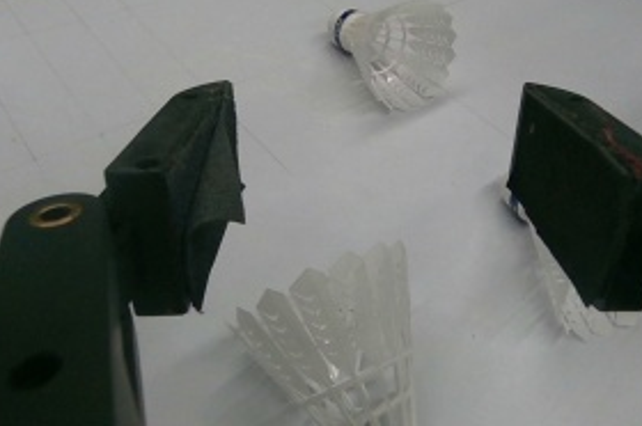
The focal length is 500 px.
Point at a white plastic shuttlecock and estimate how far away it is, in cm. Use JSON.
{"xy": [324, 335], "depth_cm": 14.0}
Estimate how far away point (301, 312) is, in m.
0.139
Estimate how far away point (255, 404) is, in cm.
16.6
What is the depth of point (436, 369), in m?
0.184
